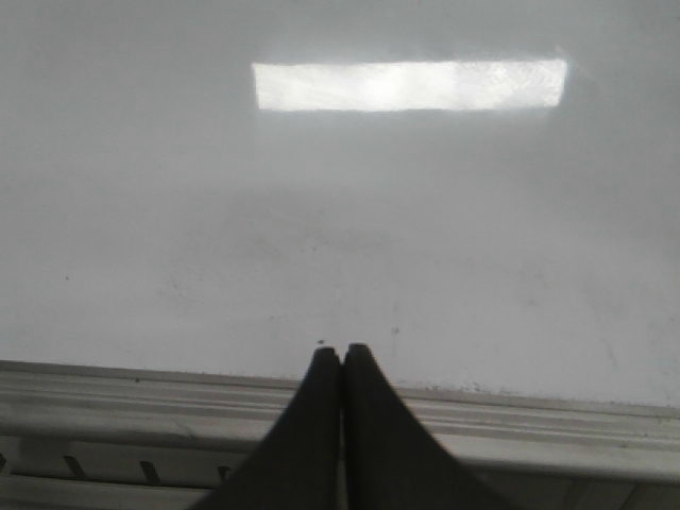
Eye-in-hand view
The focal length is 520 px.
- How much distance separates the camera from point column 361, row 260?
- 20.0 cm
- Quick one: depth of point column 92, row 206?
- 20.6 cm
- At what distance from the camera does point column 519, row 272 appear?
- 19.9 cm
